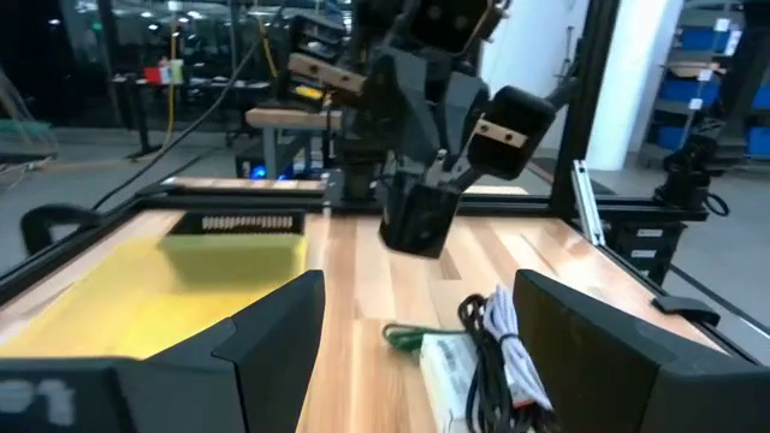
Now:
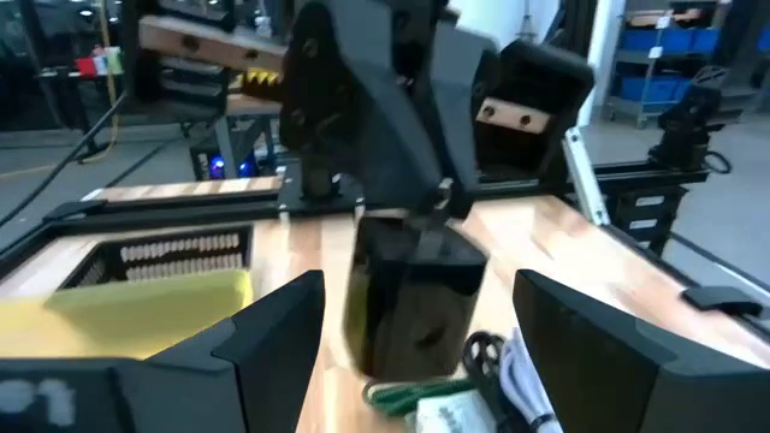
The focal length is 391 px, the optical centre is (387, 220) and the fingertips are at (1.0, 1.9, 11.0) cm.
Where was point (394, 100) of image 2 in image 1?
[423, 111]
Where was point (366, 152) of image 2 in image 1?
[405, 138]
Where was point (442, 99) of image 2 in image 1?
[448, 114]
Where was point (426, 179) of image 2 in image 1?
[433, 147]
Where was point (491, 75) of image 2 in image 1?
[485, 105]
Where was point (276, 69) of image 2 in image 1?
[356, 88]
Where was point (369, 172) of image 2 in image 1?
[404, 146]
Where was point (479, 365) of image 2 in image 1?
[472, 320]
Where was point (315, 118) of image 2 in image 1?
[377, 117]
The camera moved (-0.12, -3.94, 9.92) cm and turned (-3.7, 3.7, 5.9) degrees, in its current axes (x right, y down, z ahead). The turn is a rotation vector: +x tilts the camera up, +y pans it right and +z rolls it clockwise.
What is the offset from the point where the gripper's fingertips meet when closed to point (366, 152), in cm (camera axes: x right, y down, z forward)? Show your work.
Same point in image 1: (405, 138)
Lens distortion: small
Corrected for the turn = (405, 138) rotated by (3.7, -3.7, -5.9) degrees = (370, 111)
Disparity in y = 111 − 152 = -41 px
Pixels from centre = 111 − 220 = -109 px
Depth = (focal length × move down − pixels from centre × move ahead) / disparity = (391 × (-3.94) − (-109) × 9.92) / (-41) = (-1540.54 − (-1081.28)) / (-41) = -459.26 / (-41) = 11.2 cm
Right of the camera = (x − centre x) × depth / focal length = (366 − 387) × 11.2 / 391 = -0.6 cm
Down from the camera = (y − centre y) × depth / focal length = (152 − 220) × 11.2 / 391 = -1.9 cm
From the fingertips = (right, down, depth) − fingertips = (-0.6, -1.9, 11.2) − (1.0, 1.9, 11.0) = (-1.6, -3.8, 0.2) cm
Between the fingers? no
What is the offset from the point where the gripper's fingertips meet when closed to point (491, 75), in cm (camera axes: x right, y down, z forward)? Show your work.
Same point in image 1: (485, 105)
Lens distortion: small
Corrected for the turn = (485, 105) rotated by (3.7, -3.7, -5.9) degrees = (447, 70)
Disparity in x = 447 − 491 = -44 px
Pixels from centre = 447 − 387 = 60 px
Depth = (focal length × move right − pixels from centre × move ahead) / disparity = (391 × (-0.12) − 60 × 9.92) / (-44) = (-46.92 − 595.2) / (-44) = -642.12 / (-44) = 14.6 cm
Right of the camera = (x − centre x) × depth / focal length = (491 − 387) × 14.6 / 391 = 3.9 cm
Down from the camera = (y − centre y) × depth / focal length = (75 − 220) × 14.6 / 391 = -5.4 cm
From the fingertips = (right, down, depth) − fingertips = (3.9, -5.4, 14.6) − (1.0, 1.9, 11.0) = (2.9, -7.3, 3.6) cm
Between the fingers? no
